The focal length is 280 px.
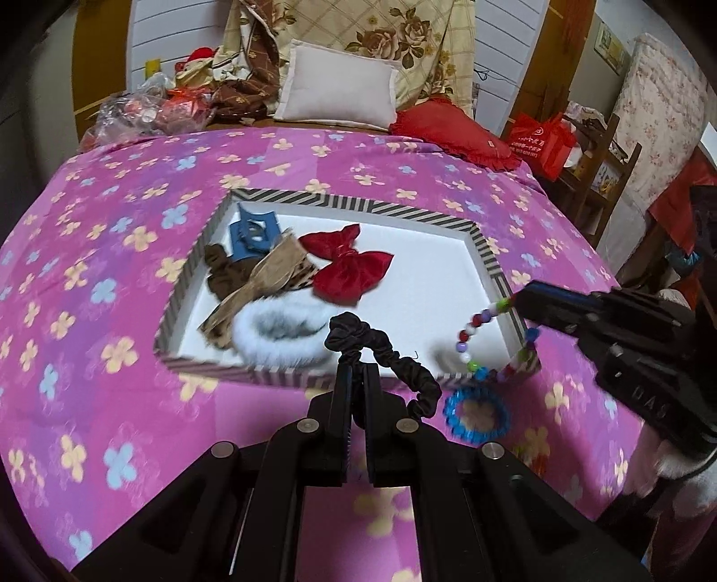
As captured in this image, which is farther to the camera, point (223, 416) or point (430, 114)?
point (430, 114)

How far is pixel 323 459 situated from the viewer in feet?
0.23

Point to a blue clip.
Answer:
(253, 233)

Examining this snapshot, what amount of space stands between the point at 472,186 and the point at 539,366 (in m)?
0.46

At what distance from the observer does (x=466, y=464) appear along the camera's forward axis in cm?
6.3

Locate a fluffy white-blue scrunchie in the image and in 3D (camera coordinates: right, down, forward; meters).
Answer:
(278, 331), at (-0.058, 0.022, 0.191)

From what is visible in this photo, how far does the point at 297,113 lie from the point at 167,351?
2.676 ft

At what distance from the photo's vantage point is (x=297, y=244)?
0.23m

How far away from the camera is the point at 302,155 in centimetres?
46.0

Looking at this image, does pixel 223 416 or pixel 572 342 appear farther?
pixel 572 342

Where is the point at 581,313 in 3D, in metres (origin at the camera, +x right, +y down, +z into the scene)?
(0.111, 0.006, 0.104)

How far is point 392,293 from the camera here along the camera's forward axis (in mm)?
281

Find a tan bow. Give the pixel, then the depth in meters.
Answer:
[265, 287], 0.216 meters

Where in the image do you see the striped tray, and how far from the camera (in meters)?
[287,378], 0.180 meters

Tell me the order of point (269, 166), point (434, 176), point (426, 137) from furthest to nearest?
1. point (426, 137)
2. point (434, 176)
3. point (269, 166)

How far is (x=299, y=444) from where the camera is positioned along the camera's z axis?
0.232ft

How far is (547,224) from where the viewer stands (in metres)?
0.52

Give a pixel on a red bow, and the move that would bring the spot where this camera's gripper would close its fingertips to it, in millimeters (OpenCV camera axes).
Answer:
(347, 267), offset (-10, -68, 137)

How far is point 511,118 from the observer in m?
1.02

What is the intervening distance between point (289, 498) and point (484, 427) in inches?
8.29

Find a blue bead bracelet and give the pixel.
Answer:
(477, 414)

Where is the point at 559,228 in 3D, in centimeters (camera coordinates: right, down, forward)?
(49.4, -17.8, 53.3)

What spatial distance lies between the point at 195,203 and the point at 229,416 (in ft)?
0.94
